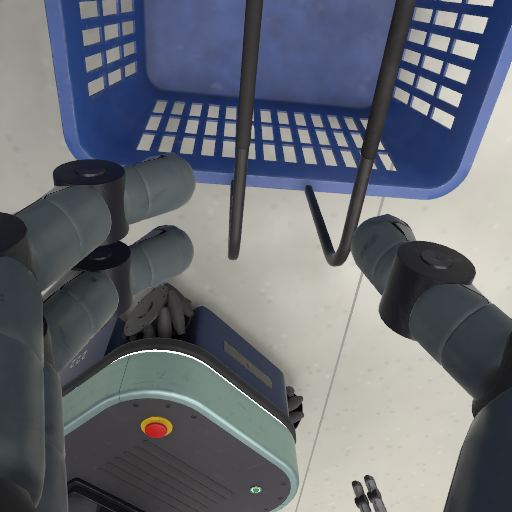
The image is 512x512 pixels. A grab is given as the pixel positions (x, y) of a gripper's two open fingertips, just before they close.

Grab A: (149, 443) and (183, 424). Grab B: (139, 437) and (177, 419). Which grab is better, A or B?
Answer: B

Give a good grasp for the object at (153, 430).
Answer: [[134, 415], [176, 436]]

